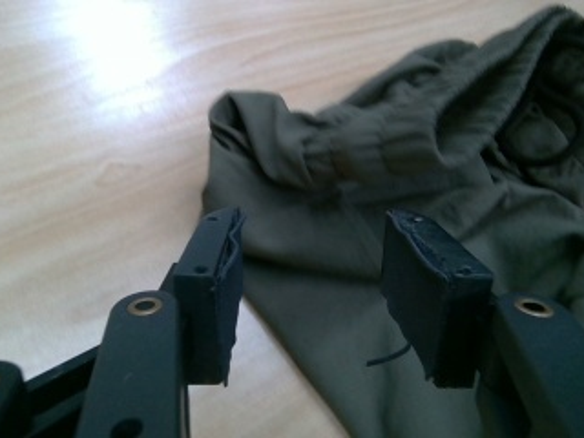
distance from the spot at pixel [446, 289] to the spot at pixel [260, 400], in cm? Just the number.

10

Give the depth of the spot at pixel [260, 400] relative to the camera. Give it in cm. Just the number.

15

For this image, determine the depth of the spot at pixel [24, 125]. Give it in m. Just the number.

0.18

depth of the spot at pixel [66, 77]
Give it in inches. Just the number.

8

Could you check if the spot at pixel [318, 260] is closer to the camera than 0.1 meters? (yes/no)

No.

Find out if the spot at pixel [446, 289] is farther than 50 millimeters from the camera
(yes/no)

Yes.

